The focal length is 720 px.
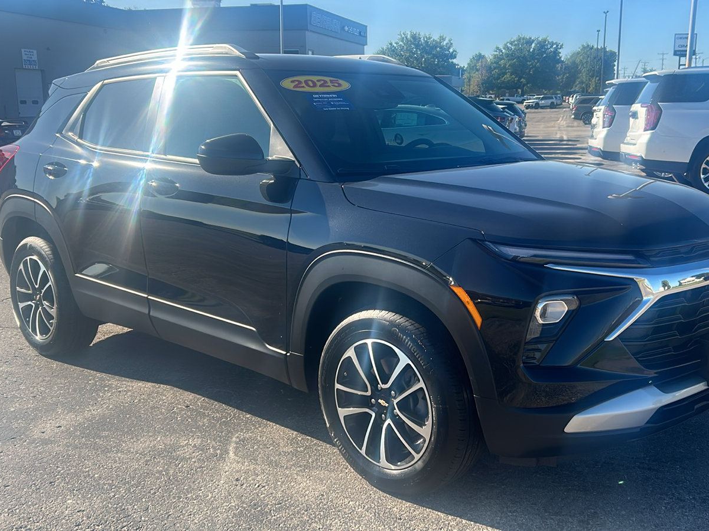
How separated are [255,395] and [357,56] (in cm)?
217

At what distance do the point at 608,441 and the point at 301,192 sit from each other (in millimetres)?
1624

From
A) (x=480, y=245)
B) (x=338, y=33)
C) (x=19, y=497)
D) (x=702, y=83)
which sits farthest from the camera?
(x=338, y=33)

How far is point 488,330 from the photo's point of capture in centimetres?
251

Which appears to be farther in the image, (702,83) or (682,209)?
(702,83)

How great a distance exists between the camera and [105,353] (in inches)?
194

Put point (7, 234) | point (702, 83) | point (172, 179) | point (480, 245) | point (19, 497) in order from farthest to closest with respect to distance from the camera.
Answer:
point (702, 83) > point (7, 234) > point (172, 179) > point (19, 497) > point (480, 245)

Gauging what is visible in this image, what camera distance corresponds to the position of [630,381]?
97.9 inches

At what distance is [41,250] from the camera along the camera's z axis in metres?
4.64

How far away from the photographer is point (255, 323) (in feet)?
11.1

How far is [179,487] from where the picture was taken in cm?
312

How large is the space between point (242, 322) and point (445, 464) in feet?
4.05

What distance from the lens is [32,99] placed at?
131ft

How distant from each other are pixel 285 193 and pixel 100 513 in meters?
1.50

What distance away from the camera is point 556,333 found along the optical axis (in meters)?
2.45

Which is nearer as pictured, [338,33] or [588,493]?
[588,493]

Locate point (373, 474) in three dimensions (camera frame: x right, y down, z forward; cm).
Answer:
(8, 87, 300)

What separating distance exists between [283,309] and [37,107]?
41234mm

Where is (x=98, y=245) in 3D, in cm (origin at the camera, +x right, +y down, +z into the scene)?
(-144, -12, 420)

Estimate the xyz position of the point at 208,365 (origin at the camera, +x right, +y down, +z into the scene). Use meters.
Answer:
(-0.91, 0.63, 4.61)

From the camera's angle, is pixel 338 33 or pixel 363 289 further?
pixel 338 33

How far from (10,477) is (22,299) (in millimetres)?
1925

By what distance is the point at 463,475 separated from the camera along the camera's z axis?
295 centimetres
